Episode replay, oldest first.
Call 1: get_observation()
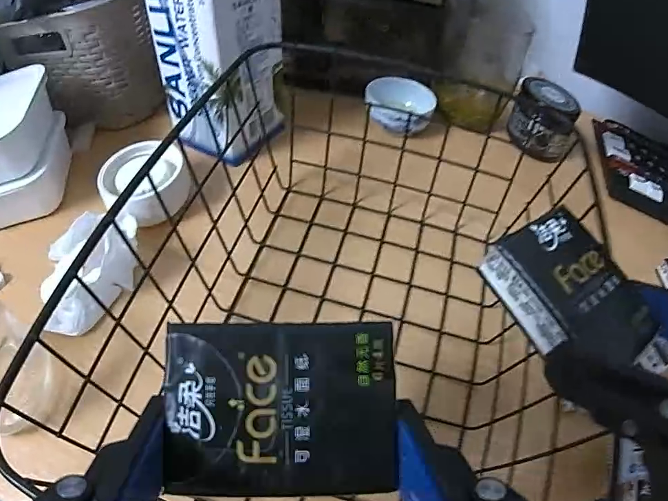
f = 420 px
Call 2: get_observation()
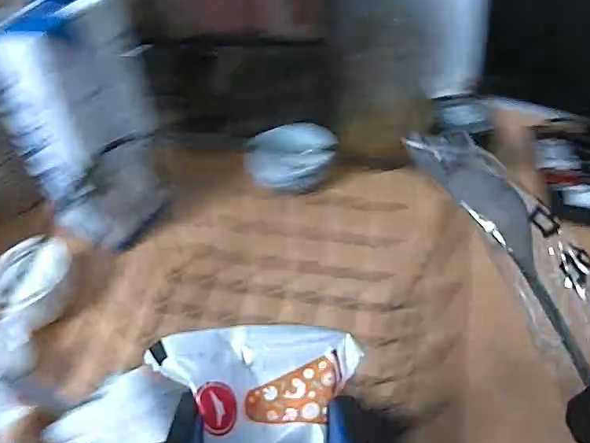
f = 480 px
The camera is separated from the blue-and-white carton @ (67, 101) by twenty-eight centimetres.
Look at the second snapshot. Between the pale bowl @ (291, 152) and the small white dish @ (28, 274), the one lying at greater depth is the pale bowl.
